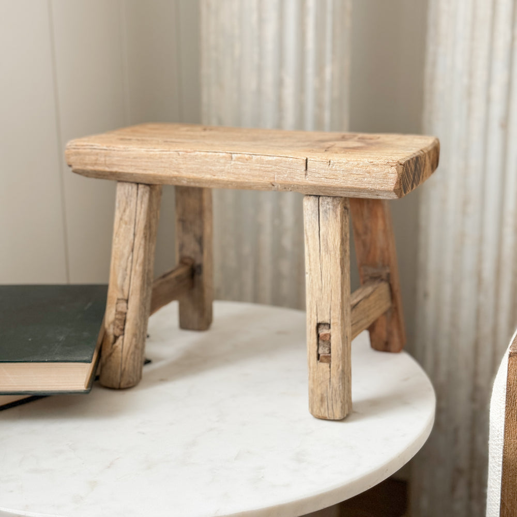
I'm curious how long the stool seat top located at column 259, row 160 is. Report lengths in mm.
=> About 277 millimeters
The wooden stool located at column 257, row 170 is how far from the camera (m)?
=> About 0.743 meters
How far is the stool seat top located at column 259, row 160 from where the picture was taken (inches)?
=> About 29.2 inches
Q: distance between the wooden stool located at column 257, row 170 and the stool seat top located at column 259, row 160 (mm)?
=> About 8 millimeters
